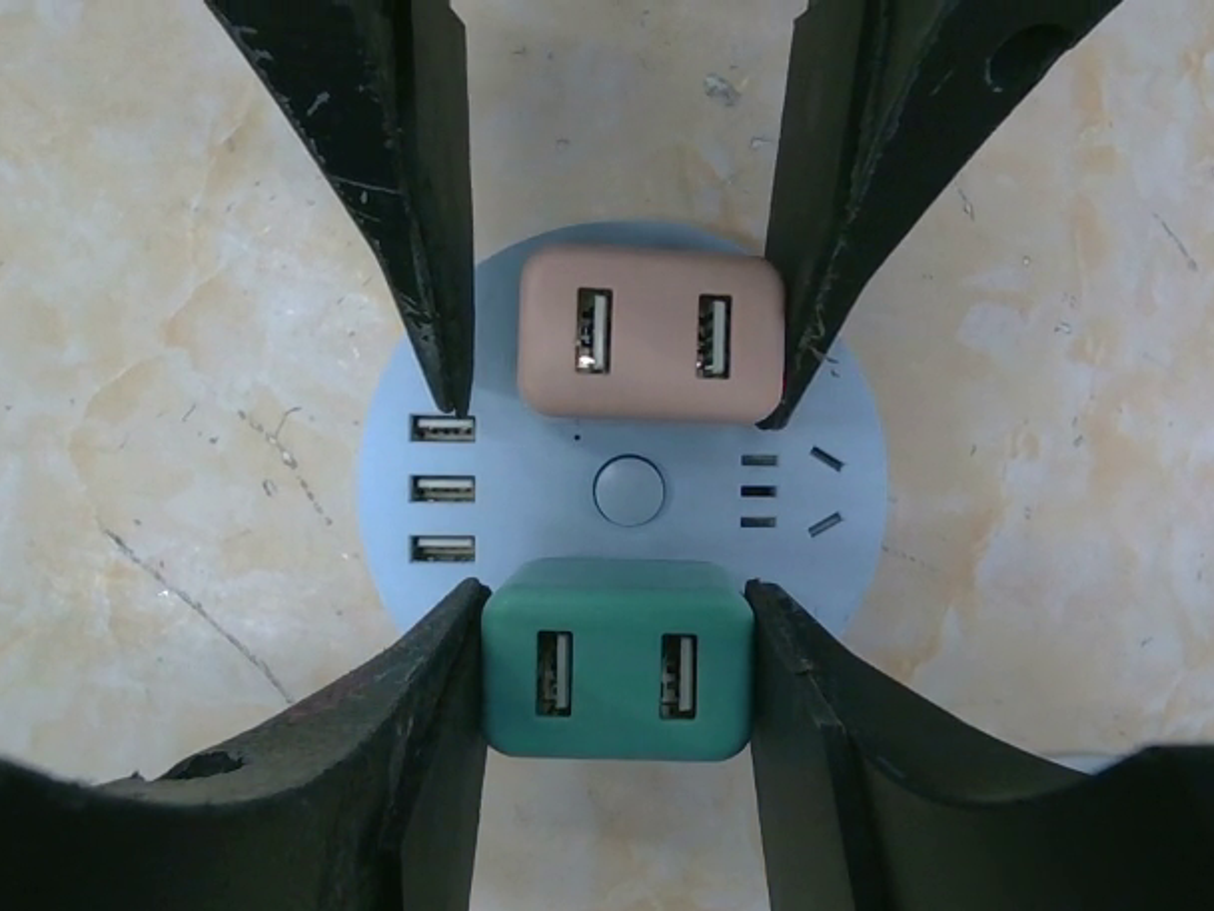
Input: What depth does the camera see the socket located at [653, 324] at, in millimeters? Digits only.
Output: 124
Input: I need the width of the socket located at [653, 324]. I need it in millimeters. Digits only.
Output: 24
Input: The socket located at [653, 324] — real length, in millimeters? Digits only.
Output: 38
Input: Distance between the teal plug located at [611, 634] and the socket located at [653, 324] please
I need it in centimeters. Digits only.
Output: 4.5
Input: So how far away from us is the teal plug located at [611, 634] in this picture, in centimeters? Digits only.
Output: 12.3
